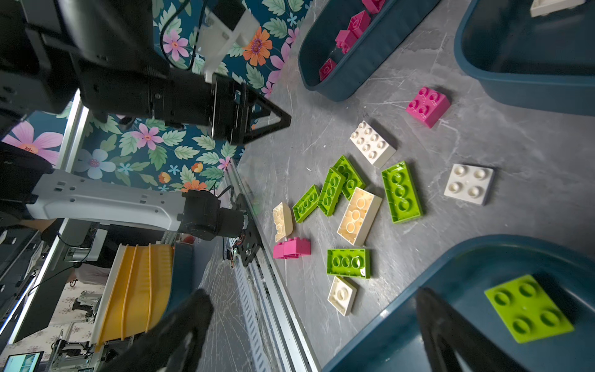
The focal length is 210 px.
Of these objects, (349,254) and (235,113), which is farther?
(349,254)

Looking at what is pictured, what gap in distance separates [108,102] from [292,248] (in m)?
0.27

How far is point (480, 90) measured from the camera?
0.709 ft

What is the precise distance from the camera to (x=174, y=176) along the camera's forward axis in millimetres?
720

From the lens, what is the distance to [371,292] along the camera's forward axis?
245 millimetres

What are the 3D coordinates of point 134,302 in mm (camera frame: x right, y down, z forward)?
(-498, 324, 587)

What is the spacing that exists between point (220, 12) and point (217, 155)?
1.968ft

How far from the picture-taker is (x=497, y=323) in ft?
0.53

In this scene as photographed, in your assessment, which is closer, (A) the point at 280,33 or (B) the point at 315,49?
(B) the point at 315,49

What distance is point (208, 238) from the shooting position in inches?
17.61

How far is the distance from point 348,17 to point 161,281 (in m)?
0.83

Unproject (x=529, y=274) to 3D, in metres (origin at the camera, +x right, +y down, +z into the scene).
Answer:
(0.161, 0.065, 0.153)

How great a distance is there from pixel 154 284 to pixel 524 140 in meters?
0.86

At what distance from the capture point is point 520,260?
152 millimetres

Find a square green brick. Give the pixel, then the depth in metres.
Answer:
(527, 309), 0.138 metres

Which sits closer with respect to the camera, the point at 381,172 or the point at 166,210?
the point at 381,172

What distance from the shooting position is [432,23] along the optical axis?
0.925 feet

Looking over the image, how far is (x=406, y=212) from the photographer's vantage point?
9.15 inches
